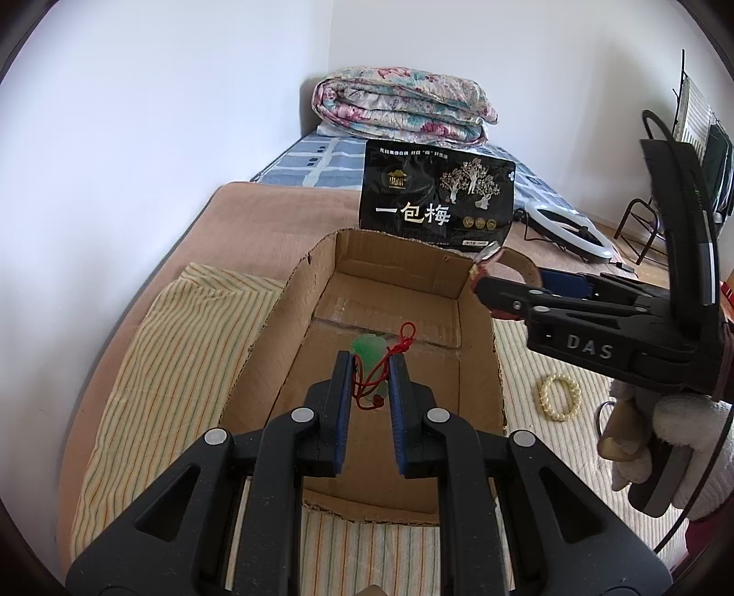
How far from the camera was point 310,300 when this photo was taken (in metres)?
0.281

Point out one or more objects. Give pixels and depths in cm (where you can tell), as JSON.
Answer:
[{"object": "watch", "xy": [496, 256], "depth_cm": 19.1}, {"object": "dark ring", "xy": [605, 414]}, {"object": "cream bead bracelet", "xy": [560, 397]}, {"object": "open cardboard box", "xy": [293, 294], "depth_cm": 24.3}, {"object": "green jade pendant", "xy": [370, 349], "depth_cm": 12.2}]

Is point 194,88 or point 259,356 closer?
point 259,356

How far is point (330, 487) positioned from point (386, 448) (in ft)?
0.176

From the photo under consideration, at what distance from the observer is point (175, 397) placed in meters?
0.199

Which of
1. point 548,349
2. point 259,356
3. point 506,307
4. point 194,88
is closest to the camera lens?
point 548,349

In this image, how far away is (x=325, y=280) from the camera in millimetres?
316

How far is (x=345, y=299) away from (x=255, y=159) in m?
0.553

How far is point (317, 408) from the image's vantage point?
0.263 ft

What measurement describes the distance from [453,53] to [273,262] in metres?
1.539

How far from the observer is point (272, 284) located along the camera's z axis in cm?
32.0

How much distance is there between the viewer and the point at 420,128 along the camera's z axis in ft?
3.227

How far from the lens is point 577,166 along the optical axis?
139.3 centimetres

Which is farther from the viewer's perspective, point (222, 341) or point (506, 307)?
point (222, 341)

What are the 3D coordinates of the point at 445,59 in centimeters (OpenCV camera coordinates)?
(41.5, -123.6, 110.2)

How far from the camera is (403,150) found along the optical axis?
1.161 feet

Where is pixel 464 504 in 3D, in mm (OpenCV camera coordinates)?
(19, 44, 42)

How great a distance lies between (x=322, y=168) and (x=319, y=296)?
0.511m
